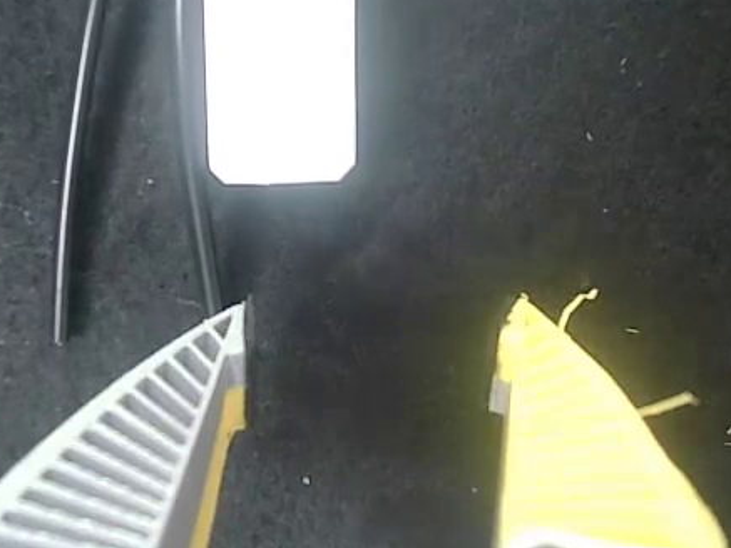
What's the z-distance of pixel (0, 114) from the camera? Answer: Approximately 13.2cm.
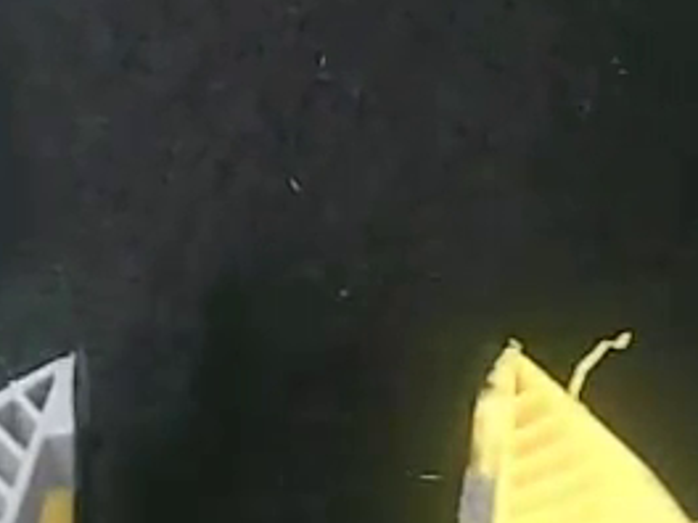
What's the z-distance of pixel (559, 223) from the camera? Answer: Approximately 14.5cm.
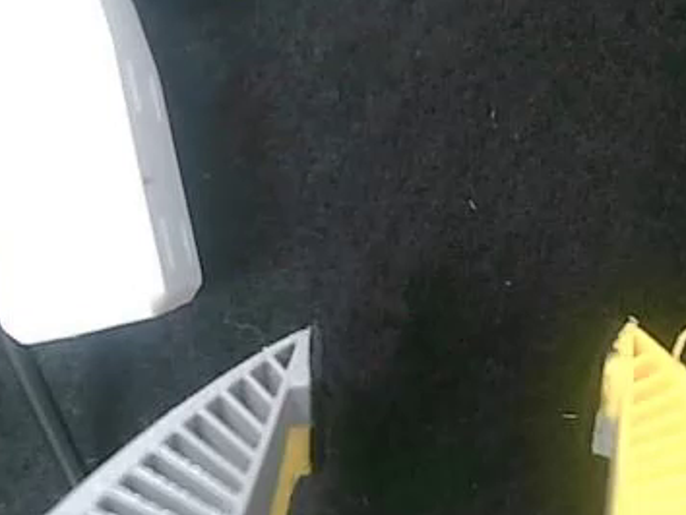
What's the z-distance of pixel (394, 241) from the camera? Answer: Approximately 14.0cm.
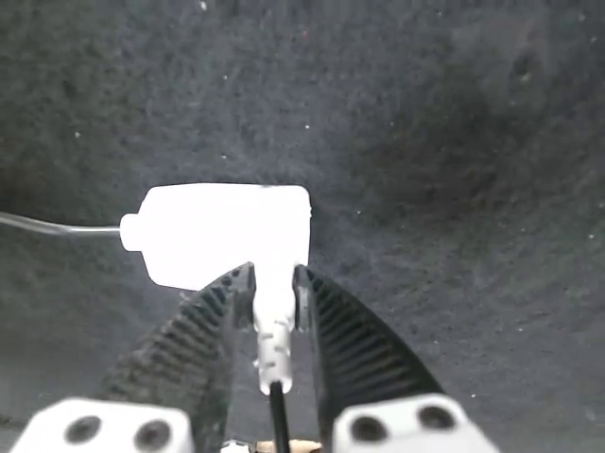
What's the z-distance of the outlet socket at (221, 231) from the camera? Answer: Approximately 12.7cm.
